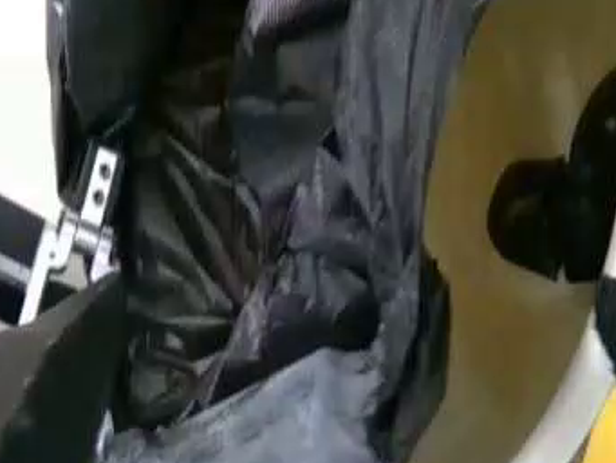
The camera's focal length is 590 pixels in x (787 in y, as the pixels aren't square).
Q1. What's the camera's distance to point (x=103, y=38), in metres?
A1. 0.250 m

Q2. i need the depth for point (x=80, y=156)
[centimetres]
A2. 26.8 cm

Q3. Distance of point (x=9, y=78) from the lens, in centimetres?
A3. 58.5 cm

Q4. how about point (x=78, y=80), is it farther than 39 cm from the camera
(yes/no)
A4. no

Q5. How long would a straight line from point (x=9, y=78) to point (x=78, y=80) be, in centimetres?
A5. 39.1 cm

